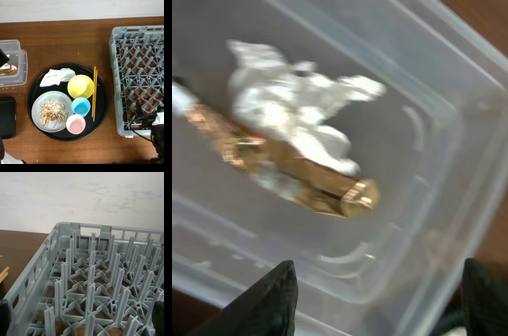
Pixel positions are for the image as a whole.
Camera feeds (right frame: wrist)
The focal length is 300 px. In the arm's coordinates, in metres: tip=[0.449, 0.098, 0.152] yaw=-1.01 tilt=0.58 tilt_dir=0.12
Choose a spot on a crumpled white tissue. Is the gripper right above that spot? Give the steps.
Crumpled white tissue: at (299, 97)
Where the gripper would land: (328, 222)
Gap right in the image ≈ -0.025 m
Gap up in the image ≈ 0.089 m
Image right, in the arm's axes = (cos(yaw), sin(yaw)) = (cos(-1.01), sin(-1.01)) = (0.532, -0.847)
Image up, in the arm's axes = (-sin(yaw), cos(yaw)) = (0.847, 0.532)
Move = gap right × image right + gap up × image up = -0.025 × (0.532, -0.847) + 0.089 × (0.847, 0.532) = (0.062, 0.069) m
Target = tip + move = (0.449, 0.098) + (0.062, 0.069) = (0.511, 0.167) m
Length of the move = √(0.062² + 0.069²) = 0.093 m
Lined up (within 0.02 m)? 0.093 ≥ 0.02, so no
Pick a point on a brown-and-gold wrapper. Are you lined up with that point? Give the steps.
Brown-and-gold wrapper: at (283, 170)
Where the gripper would land: (328, 222)
Gap right in the image ≈ -0.035 m
Gap up in the image ≈ 0.040 m
Image right, in the arm's axes = (cos(yaw), sin(yaw)) = (cos(-1.01), sin(-1.01)) = (0.532, -0.847)
Image up, in the arm's axes = (-sin(yaw), cos(yaw)) = (0.847, 0.532)
Move = gap right × image right + gap up × image up = -0.035 × (0.532, -0.847) + 0.040 × (0.847, 0.532) = (0.015, 0.051) m
Target = tip + move = (0.449, 0.098) + (0.015, 0.051) = (0.464, 0.149) m
Length of the move = √(0.015² + 0.051²) = 0.053 m
Lined up (within 0.02 m)? 0.053 ≥ 0.02, so no
